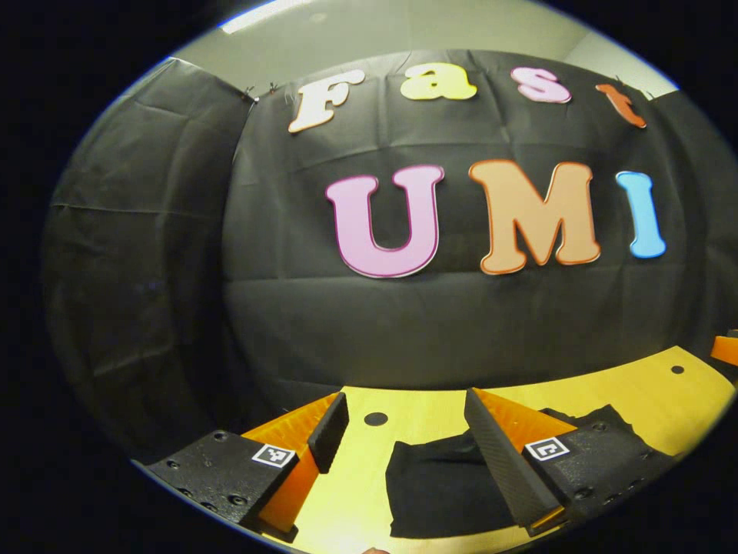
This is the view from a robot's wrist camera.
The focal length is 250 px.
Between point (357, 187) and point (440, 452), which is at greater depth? Point (357, 187)
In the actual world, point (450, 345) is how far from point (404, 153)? Approx. 55.4 centimetres
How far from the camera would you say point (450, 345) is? Approx. 54.0 centimetres
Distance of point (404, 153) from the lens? Approx. 53.9 centimetres
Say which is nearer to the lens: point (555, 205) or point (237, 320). Point (555, 205)
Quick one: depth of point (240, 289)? Approx. 71.9 centimetres
